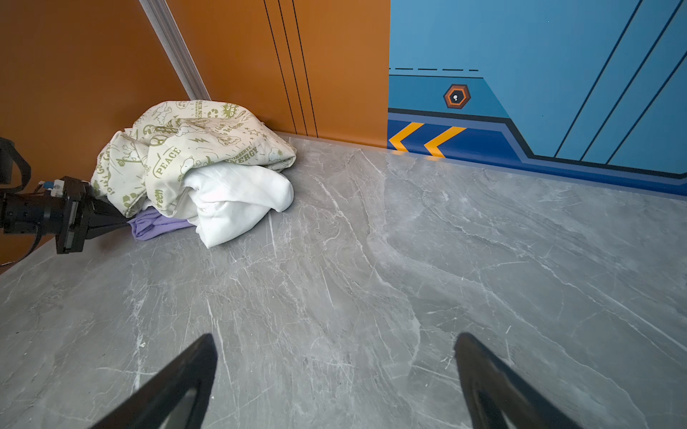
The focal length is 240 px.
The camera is 13 inches above the work surface.
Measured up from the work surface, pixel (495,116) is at 3 inches.
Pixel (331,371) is 0 inches above the work surface.
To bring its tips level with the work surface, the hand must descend 9 inches.
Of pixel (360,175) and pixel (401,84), pixel (401,84) is higher.
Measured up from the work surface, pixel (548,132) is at 2 inches.
